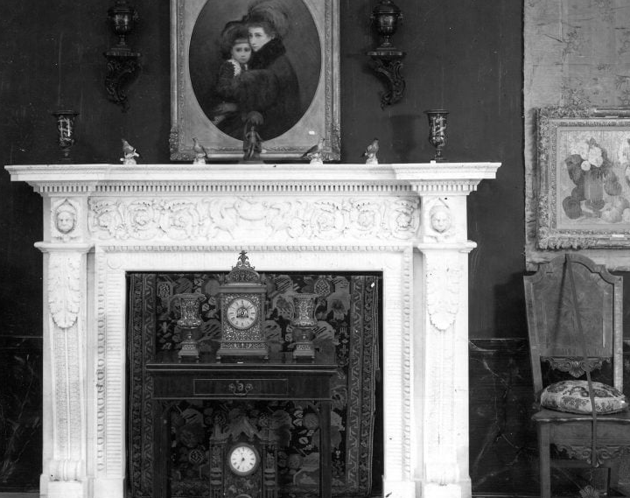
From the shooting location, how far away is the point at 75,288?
5.35 meters

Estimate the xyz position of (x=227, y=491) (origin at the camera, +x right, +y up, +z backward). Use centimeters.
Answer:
(-43, -120, -493)

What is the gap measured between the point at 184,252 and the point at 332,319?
0.89 metres

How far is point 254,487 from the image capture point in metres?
4.92

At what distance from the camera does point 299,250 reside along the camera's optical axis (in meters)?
5.43

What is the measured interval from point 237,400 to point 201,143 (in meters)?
1.53

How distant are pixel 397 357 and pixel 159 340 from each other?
1.31m

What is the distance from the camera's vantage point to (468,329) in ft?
18.3

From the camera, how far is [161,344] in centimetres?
546

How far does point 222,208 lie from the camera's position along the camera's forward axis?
17.8 feet

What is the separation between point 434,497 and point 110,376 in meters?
1.86

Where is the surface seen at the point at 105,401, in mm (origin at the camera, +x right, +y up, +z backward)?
(-1150, -836, -5440)

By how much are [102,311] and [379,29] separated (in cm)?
218

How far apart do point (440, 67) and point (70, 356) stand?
2.60 m

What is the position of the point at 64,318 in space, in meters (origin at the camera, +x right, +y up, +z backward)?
(-1.36, -0.37, -5.35)

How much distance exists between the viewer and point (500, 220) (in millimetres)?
5659

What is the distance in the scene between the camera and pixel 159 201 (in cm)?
543

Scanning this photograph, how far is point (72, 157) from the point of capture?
5.65 metres
